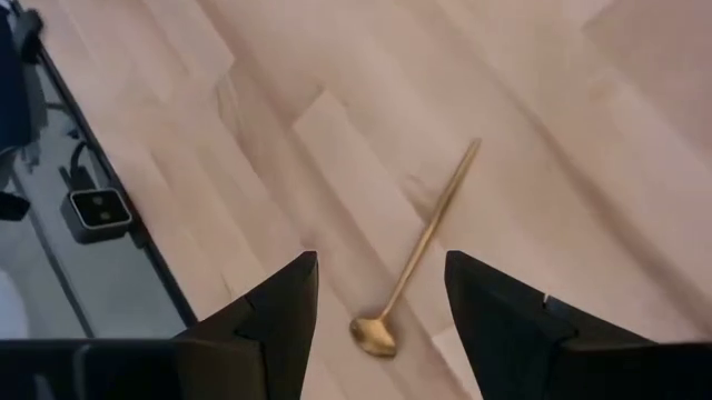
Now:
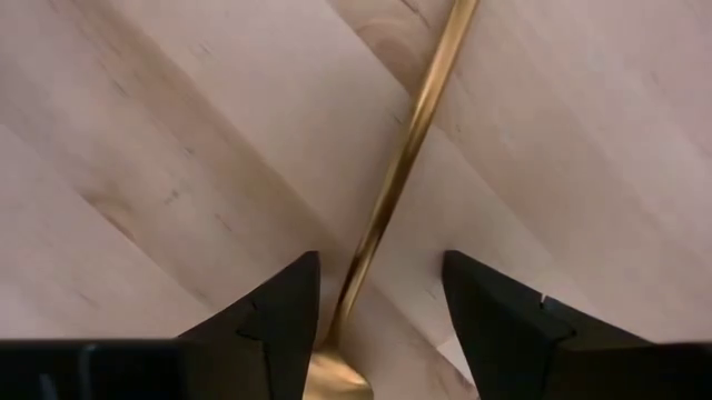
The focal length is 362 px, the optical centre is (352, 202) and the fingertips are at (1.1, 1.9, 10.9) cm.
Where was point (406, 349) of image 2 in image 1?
[417, 337]
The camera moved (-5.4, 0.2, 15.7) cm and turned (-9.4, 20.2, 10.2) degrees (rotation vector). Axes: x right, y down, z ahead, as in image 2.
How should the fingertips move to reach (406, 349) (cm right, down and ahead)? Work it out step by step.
Same point in image 1: (417, 337)
Lens distortion: small
Corrected for the turn = (417, 337) rotated by (9.4, -20.2, -10.2) degrees = (305, 270)
Parallax in x = 305 - 406 = -101 px
Pixels from centre = 305 - 352 = -47 px
Depth = (focal length * move right - pixels from centre * move ahead) / parallax = (362 * (-5.4) - (-47) * 15.7) / (-101) = (-1954.8 - (-737.9)) / (-101) = -1216.9 / (-101) = 12.0 cm
Right of the camera = (x - centre x) * depth / focal length = (406 - 352) * 12.0 / 362 = 1.8 cm
Down from the camera = (y - centre y) * depth / focal length = (349 - 202) * 12.0 / 362 = 4.9 cm
From the fingertips = (right, down, depth) - fingertips = (1.8, 4.9, 12.0) - (1.1, 1.9, 10.9) = (0.7, 3.0, 1.1) cm
Between the fingers? no
